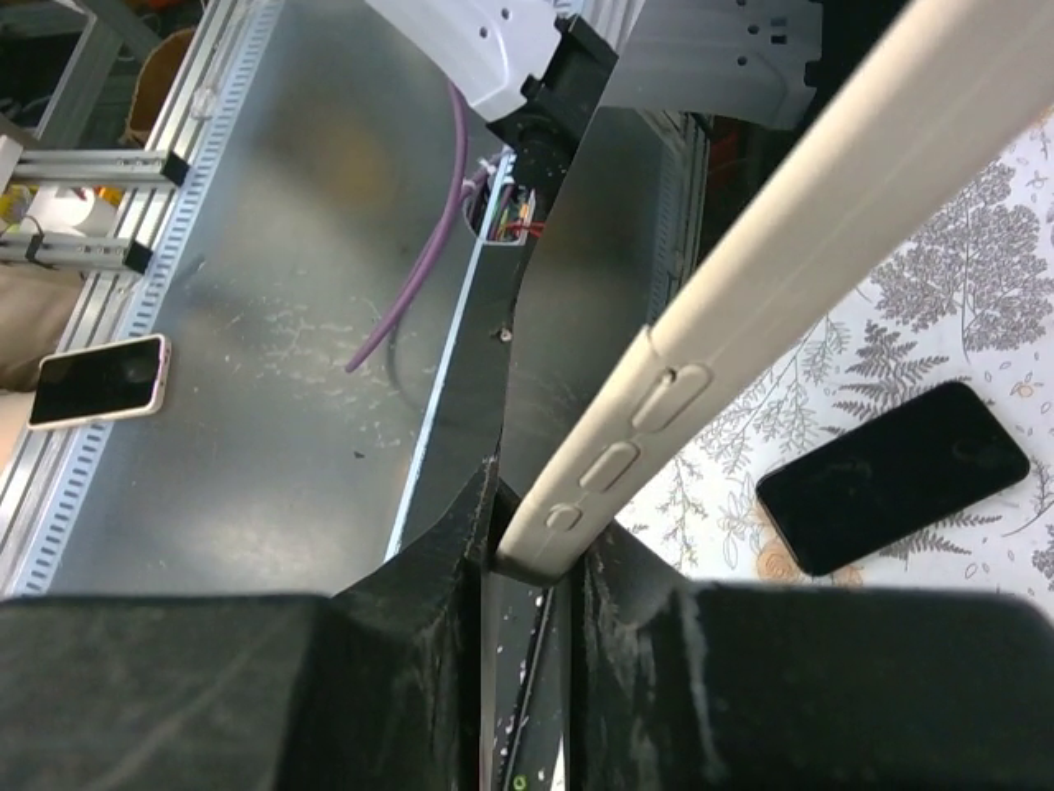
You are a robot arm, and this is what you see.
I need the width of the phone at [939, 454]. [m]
roughly 0.07 m
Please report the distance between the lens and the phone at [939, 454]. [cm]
roughly 39 cm
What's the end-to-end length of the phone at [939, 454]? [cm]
roughly 15 cm
